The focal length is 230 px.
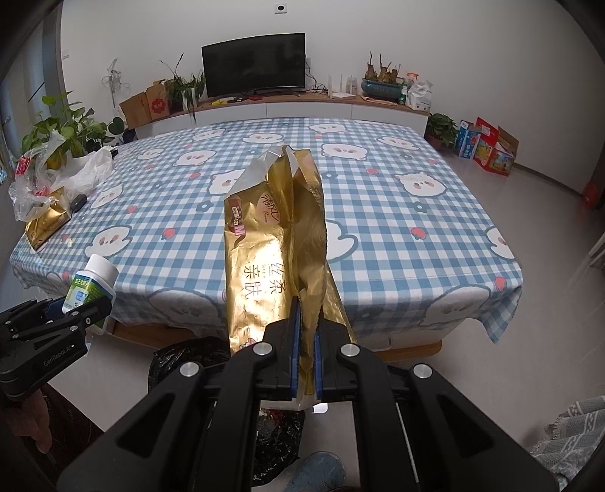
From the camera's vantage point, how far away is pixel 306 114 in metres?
1.39

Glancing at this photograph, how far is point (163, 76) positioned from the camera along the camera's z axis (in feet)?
3.99

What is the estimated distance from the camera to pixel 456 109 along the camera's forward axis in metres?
1.46

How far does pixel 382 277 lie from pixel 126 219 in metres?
0.42

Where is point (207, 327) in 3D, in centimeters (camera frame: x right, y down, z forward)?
(-14.0, 11.3, 28.8)

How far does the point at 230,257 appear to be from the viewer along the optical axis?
0.17 meters

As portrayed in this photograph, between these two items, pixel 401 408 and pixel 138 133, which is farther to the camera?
pixel 138 133

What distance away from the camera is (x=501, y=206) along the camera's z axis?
1.21 m

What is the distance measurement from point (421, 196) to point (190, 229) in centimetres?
37.4

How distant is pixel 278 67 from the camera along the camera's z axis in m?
1.24

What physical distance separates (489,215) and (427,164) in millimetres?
1085

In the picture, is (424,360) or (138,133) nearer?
(424,360)

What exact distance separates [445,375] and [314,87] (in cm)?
182.3

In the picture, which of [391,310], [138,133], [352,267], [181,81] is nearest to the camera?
[391,310]

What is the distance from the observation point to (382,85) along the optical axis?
49.61 inches

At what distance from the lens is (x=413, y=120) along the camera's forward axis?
1368mm

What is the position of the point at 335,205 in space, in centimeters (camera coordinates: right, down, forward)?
(3.9, -6.1, 33.9)

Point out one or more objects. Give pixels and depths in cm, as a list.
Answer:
- long low white cabinet (303, 110): 136.4 cm
- gold foil bag (276, 257): 16.7 cm
- dark television (253, 64): 121.3 cm
